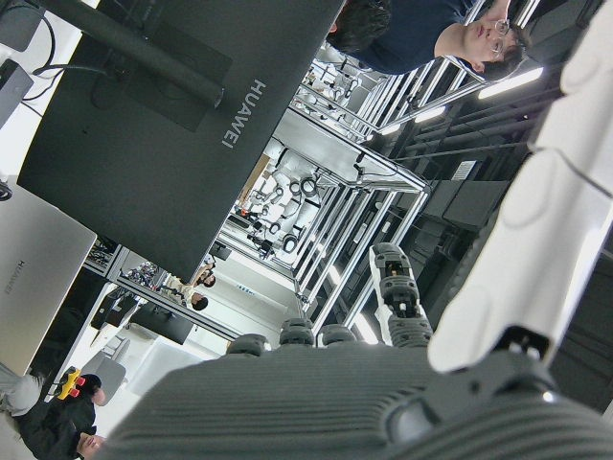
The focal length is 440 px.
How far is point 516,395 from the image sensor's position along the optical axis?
7.6cm

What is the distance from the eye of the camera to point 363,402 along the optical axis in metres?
0.090

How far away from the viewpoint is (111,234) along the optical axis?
0.690m

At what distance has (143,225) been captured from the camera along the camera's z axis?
0.684 meters

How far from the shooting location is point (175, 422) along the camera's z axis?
0.092m

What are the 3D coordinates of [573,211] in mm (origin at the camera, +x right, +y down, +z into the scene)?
(50, -4, 84)

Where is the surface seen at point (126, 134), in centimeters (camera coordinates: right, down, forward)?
(-27.3, -14.9, 67.0)

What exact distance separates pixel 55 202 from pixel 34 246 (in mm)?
203

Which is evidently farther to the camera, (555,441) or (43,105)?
(43,105)

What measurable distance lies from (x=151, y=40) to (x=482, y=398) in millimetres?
712

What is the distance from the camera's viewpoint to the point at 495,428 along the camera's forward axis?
72 millimetres

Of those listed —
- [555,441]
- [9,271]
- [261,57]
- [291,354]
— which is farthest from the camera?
[9,271]

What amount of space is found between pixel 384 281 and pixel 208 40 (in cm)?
57.1

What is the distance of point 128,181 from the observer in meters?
0.678

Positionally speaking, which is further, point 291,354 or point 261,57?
point 261,57

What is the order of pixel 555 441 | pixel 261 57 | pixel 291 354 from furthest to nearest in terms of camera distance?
pixel 261 57, pixel 291 354, pixel 555 441

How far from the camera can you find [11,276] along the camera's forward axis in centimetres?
84.2

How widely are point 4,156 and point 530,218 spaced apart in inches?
39.14

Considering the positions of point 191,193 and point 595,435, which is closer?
point 595,435

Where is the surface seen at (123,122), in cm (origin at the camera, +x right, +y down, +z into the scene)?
(-27.8, -16.7, 66.8)

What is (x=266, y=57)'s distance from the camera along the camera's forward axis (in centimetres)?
65.1

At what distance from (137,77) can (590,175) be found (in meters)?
0.689

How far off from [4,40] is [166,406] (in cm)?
75.9
